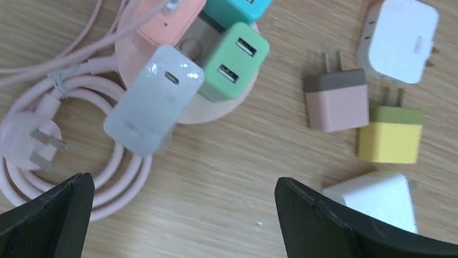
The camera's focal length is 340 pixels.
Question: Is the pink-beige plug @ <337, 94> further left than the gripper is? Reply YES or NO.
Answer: NO.

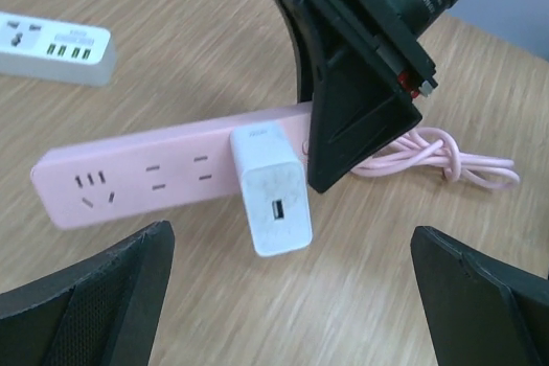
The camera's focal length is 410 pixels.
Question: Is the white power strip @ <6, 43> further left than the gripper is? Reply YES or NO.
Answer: YES.

